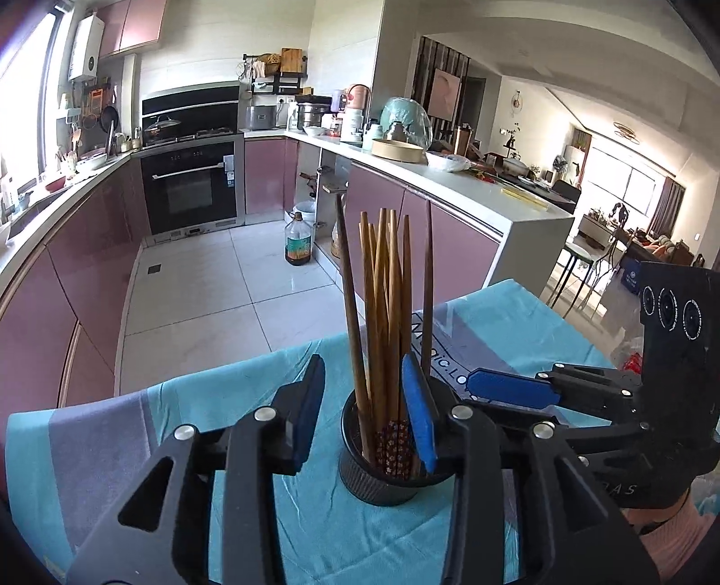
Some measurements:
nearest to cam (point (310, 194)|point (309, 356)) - Point (309, 356).
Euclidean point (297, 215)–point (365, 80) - 98 cm.
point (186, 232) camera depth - 186 cm.
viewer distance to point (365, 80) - 135 cm.
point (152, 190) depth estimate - 151 cm.
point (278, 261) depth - 177 cm.
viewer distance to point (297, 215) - 164 cm.
